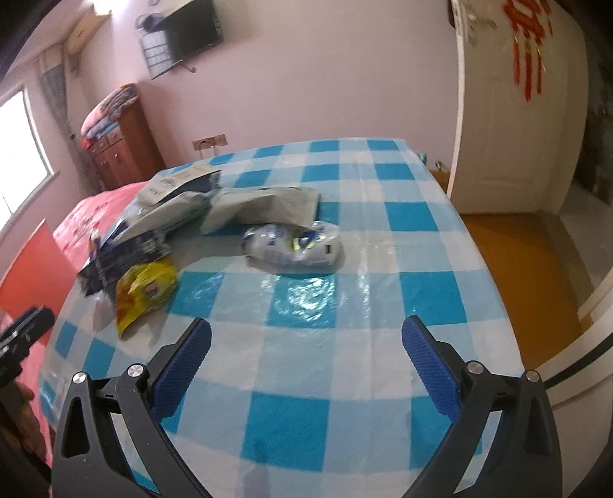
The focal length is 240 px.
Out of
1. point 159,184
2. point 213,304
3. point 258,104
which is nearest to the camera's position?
point 213,304

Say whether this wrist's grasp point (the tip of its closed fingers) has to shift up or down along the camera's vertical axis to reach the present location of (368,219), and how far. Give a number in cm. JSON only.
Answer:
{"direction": "up", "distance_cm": 7.6}

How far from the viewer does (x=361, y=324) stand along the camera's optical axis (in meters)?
0.177

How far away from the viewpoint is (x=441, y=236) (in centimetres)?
22.8

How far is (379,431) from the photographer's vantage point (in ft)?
0.389

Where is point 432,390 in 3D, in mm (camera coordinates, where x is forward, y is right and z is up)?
(71, 48, -53)

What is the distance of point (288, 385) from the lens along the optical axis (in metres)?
0.151

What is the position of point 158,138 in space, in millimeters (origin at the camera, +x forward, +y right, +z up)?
(1635, -1360, 1046)

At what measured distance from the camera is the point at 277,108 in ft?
4.224

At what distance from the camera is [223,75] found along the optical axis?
1.153 meters

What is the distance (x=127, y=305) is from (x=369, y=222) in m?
0.280

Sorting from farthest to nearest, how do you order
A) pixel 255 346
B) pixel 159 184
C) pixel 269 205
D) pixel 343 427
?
pixel 159 184 > pixel 269 205 > pixel 255 346 > pixel 343 427

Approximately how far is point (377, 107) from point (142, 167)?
6.361 ft

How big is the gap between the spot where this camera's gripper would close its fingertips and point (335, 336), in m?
0.055

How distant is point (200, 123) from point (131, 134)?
0.694 meters

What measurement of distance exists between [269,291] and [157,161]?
2262 mm

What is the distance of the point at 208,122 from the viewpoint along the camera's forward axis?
4.776 feet

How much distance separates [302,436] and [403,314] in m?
0.121

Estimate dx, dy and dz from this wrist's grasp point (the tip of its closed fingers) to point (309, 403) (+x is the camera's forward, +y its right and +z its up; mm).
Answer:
(11, 0, -67)

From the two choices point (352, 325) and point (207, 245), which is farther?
point (207, 245)

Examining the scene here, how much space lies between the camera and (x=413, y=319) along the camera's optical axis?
0.102m

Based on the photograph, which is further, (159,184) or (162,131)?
(162,131)

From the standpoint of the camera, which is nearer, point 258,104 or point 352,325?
point 352,325

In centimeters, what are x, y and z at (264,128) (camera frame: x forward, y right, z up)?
(141.6, -29.6, 84.4)

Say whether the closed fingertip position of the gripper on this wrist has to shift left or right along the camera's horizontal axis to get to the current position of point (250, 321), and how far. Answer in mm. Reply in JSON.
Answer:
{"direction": "left", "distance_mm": 51}

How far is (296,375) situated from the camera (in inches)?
6.13

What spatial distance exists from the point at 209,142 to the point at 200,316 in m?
1.809
